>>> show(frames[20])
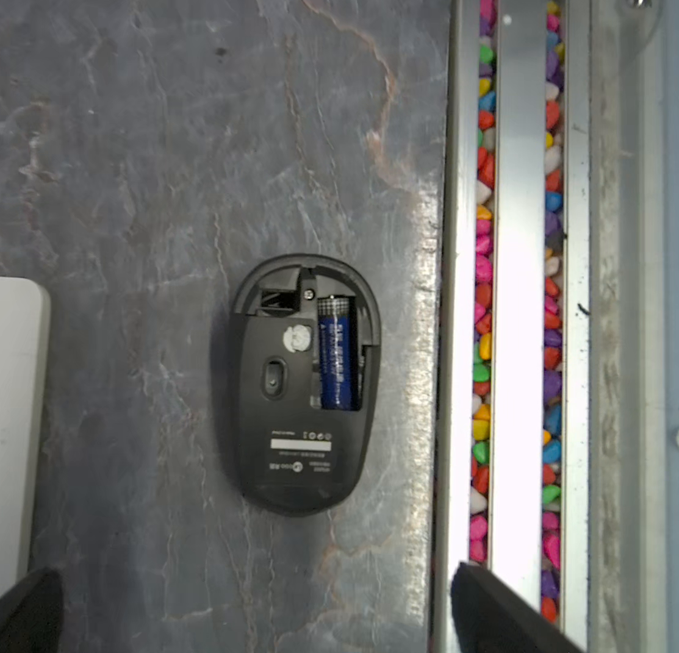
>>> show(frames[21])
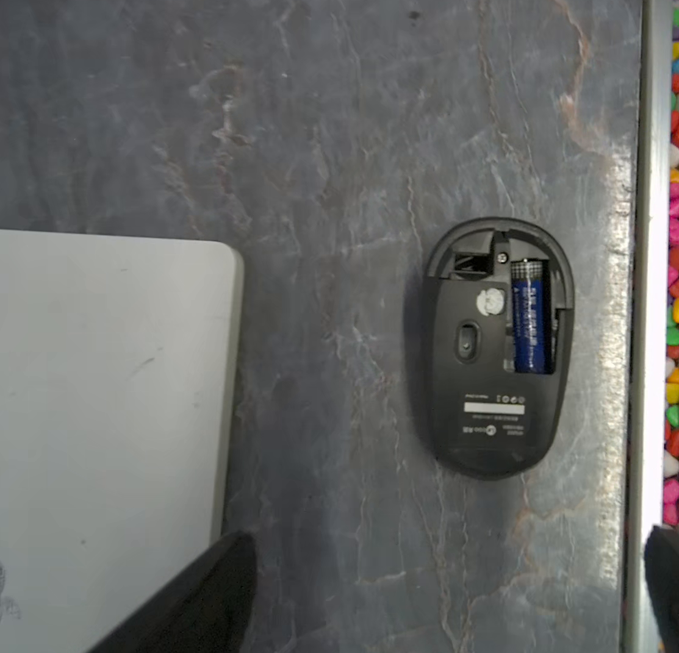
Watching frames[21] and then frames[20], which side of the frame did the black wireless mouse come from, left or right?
right
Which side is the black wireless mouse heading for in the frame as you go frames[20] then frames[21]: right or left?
right
